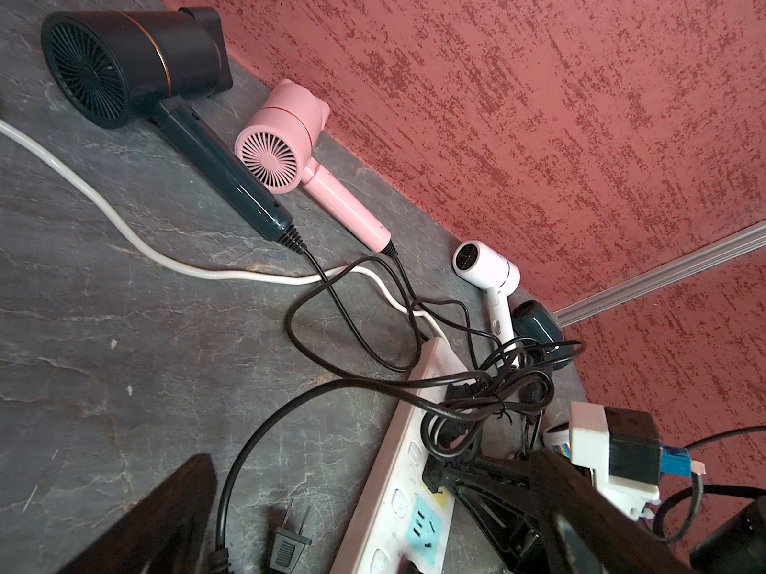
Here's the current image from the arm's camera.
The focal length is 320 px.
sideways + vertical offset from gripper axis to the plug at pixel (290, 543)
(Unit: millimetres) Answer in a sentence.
The in-plane displacement from the gripper axis to the plug at pixel (290, 543) amounts to 51 millimetres to the left and 139 millimetres down.
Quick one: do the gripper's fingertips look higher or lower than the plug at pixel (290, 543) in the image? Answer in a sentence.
The gripper's fingertips are higher in the image.
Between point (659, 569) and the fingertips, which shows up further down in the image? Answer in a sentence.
In the image, point (659, 569) appears further down.
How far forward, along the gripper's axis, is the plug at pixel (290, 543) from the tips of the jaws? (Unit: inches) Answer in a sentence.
Depth-wise, along the approach, the plug at pixel (290, 543) lies in front of the fingers by 2.0 inches.
